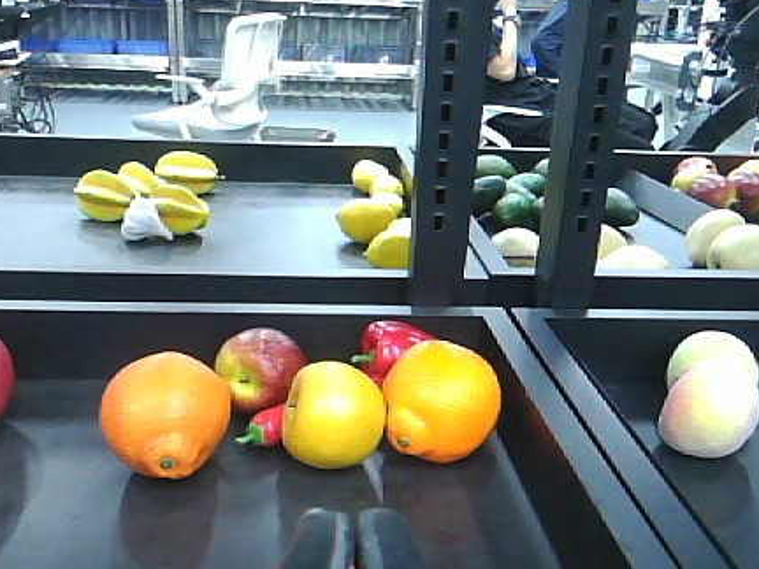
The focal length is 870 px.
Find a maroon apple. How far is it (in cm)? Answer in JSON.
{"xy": [712, 188], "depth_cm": 140.4}
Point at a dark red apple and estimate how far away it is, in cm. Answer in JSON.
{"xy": [751, 185], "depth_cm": 143.4}
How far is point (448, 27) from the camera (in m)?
0.736
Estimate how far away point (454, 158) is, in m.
0.785
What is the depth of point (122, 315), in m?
0.794
